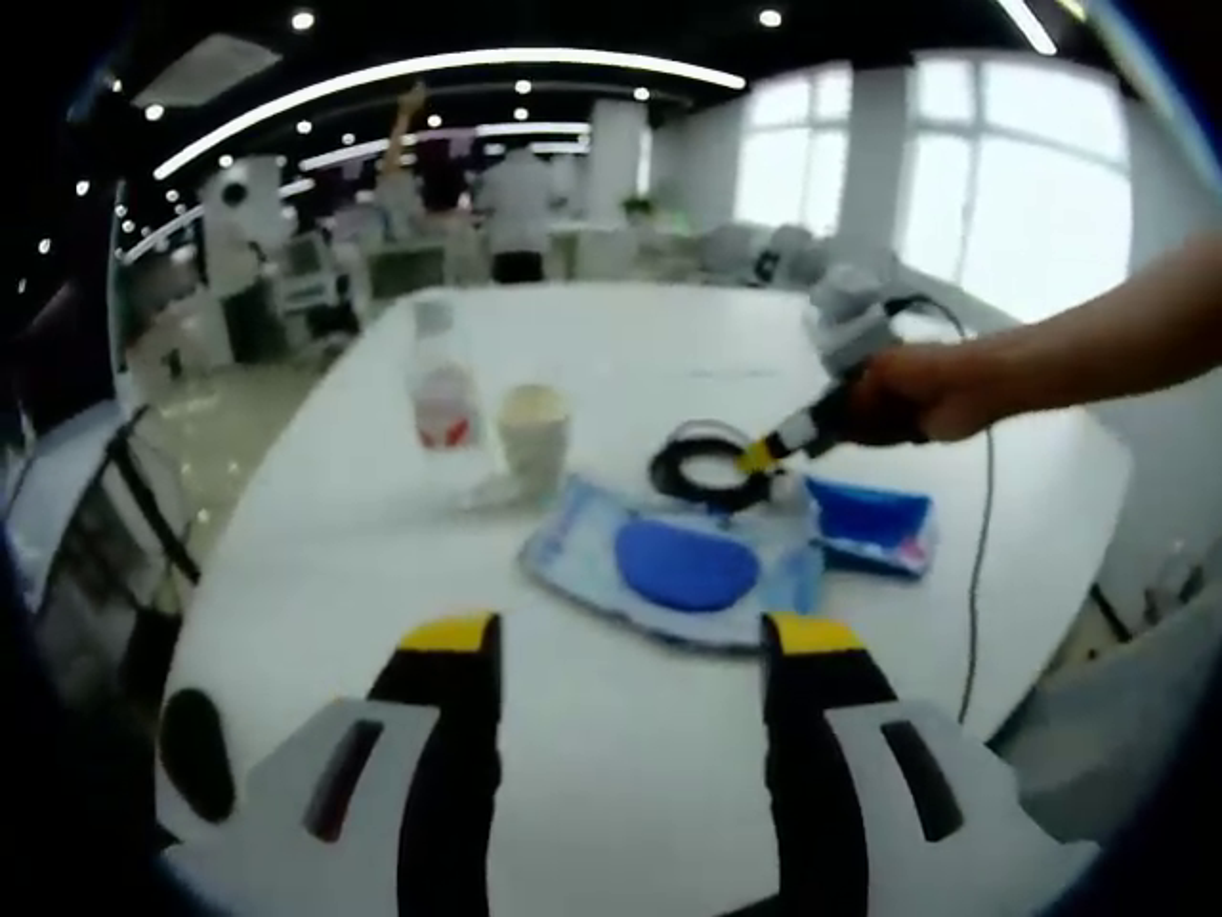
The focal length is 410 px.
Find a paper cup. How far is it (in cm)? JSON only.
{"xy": [531, 421], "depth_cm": 30.9}
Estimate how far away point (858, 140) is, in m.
2.089
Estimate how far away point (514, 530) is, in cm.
30.8
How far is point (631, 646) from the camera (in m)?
0.234
